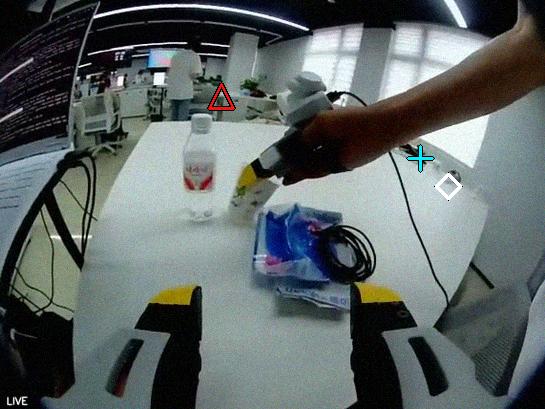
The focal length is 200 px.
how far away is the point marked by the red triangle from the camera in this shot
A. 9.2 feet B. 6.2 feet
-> A
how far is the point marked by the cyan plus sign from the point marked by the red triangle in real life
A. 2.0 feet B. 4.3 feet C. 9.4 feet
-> C
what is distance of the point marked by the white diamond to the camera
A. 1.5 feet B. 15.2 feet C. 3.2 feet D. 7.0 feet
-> C
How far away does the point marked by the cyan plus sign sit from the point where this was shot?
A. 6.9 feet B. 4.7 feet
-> B
